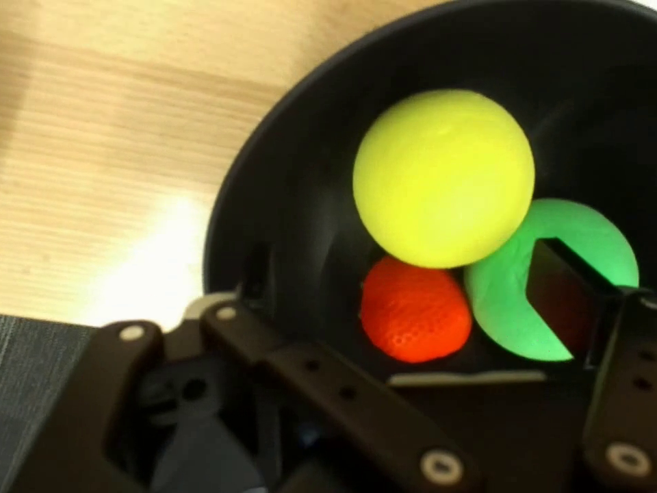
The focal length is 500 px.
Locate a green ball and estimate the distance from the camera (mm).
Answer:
(501, 283), 178 mm

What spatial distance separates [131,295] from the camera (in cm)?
22.4

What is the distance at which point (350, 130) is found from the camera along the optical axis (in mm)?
174

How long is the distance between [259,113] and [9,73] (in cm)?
9.3

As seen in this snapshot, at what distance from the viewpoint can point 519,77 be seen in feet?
0.535

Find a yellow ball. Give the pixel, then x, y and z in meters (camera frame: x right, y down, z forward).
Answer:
(443, 178), at (0.034, -0.020, 0.145)

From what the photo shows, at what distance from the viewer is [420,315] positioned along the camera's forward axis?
0.612ft

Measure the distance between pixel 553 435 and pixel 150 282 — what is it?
18.0cm

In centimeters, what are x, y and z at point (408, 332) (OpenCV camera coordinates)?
(3.0, 3.2, 18.7)

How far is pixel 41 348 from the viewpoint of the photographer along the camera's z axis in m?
1.190

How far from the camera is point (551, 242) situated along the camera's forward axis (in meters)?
0.157

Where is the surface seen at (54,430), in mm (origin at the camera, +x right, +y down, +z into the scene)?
(-45, 30, 82)

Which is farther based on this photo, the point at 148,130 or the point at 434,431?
the point at 148,130

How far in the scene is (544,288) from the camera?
15.9 centimetres

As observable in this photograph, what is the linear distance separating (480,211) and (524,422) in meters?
0.074

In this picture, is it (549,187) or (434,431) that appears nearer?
(434,431)

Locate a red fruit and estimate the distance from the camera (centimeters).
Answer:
[413,311], 18.7 centimeters

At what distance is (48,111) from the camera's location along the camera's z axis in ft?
0.630

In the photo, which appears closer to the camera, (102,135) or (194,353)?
(194,353)

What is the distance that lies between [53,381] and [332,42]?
1.309 meters
